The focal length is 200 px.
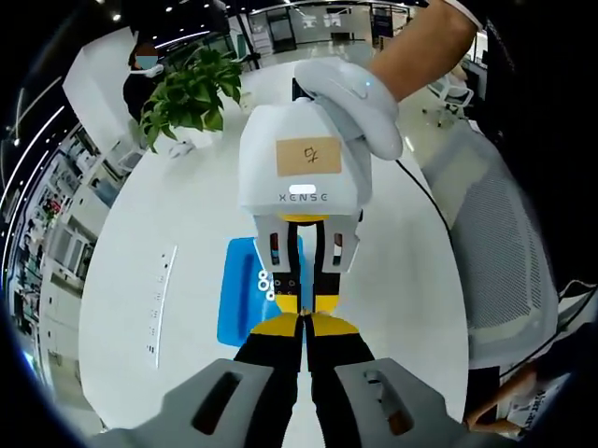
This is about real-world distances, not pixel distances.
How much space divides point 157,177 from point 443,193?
35.35 inches

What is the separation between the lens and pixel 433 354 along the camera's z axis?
201mm

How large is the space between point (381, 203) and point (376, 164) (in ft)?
0.37

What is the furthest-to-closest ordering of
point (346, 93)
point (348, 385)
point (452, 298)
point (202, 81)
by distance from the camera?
point (202, 81) → point (452, 298) → point (346, 93) → point (348, 385)

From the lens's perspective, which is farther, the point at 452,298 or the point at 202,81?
the point at 202,81

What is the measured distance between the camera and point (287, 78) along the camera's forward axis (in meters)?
0.89

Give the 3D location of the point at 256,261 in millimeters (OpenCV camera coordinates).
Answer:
(-82, 64, 336)

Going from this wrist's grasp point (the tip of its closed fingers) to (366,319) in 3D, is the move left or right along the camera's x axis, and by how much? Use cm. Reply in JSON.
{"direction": "right", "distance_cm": 9.0}

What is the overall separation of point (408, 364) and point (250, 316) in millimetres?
257

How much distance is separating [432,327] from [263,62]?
5.64m

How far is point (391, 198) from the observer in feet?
1.18

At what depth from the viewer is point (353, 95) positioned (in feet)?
0.21

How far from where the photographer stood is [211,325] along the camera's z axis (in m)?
0.29

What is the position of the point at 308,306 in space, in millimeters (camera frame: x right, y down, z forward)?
(9, 124, 283)

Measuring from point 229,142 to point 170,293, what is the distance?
0.49 m

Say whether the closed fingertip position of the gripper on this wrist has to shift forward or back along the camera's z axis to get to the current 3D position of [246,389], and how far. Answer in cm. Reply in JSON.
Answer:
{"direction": "back", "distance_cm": 7.3}

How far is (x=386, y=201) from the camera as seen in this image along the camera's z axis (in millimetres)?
358

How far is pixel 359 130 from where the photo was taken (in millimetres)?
78

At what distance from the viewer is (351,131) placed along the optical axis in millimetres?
78

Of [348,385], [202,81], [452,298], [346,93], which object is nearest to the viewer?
[348,385]

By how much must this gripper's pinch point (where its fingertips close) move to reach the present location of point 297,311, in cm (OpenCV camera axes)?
(-0.8, 1.9, 5.1)

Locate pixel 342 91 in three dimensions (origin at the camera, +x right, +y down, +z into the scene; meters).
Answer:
(0.016, -0.054, 0.066)

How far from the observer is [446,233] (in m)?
0.30

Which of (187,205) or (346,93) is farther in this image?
(187,205)

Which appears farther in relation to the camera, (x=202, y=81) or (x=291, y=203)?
(x=202, y=81)

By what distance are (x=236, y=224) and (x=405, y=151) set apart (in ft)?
1.42

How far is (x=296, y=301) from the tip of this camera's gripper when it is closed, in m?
0.05
